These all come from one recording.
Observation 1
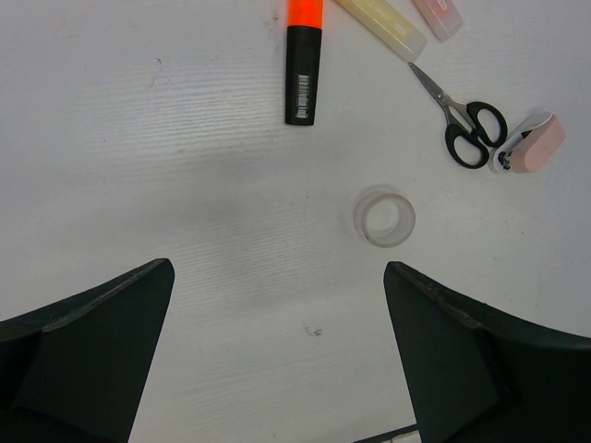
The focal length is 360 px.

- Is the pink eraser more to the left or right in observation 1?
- Right
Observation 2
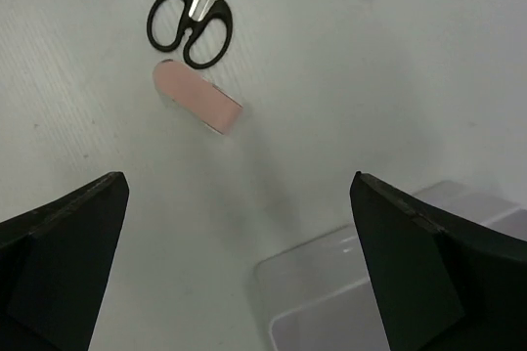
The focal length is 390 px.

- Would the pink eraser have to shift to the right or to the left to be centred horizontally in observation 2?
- Right
